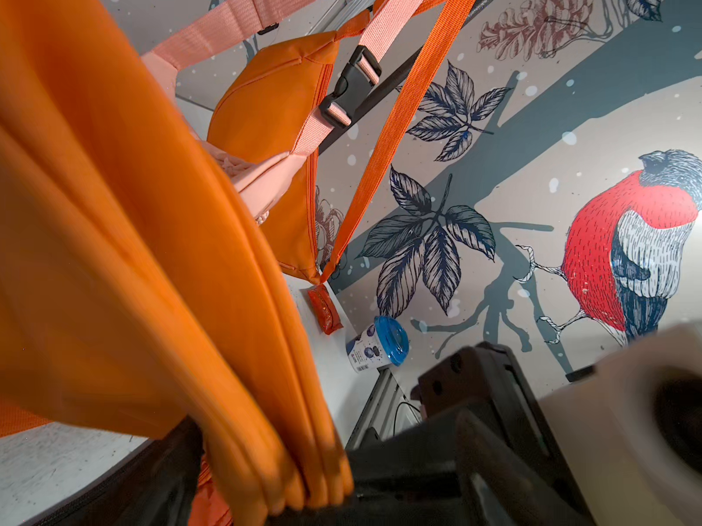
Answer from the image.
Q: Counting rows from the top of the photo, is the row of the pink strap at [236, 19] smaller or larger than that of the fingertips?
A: Smaller.
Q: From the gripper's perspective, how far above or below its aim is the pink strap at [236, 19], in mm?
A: Up by 160 mm.
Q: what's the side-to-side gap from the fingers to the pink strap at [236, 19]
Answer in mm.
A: Left by 97 mm.
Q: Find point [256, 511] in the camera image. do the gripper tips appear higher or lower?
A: Higher.
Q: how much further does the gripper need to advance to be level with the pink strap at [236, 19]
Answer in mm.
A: 334 mm.
